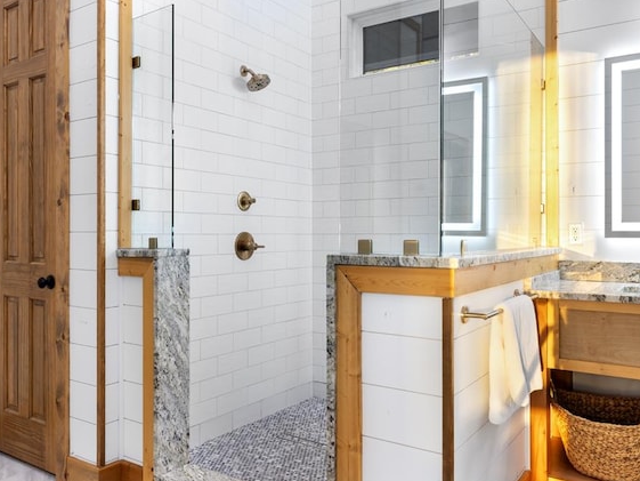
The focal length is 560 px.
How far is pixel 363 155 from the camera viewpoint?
208 cm

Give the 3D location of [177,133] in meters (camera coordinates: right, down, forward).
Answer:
(-0.73, -0.55, 2.88)

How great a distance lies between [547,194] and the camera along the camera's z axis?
2.87m

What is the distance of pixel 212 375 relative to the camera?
3.08 metres

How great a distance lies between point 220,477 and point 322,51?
2.70 metres

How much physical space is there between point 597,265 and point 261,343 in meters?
1.92

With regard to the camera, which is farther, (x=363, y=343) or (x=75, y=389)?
(x=75, y=389)

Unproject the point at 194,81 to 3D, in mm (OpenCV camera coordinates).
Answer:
(-667, -843, 2989)

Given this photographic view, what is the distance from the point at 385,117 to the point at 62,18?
1574 millimetres

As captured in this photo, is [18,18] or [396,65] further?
[18,18]

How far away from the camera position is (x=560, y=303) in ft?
7.57

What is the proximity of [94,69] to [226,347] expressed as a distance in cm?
161

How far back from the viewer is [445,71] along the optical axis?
1831mm

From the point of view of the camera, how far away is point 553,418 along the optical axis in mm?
2618

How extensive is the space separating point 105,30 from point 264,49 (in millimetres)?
1251

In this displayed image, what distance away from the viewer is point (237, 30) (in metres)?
3.29

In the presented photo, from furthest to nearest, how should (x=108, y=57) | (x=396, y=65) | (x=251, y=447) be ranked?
(x=251, y=447) > (x=108, y=57) > (x=396, y=65)

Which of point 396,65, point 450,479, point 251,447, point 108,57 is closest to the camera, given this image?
point 450,479

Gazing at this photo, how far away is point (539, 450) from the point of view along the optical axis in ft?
8.07

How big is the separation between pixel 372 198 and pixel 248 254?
1444 millimetres

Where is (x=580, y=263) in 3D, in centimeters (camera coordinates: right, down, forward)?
(128, 11, 276)

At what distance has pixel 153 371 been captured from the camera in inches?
91.8

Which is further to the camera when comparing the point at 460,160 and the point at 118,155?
the point at 118,155
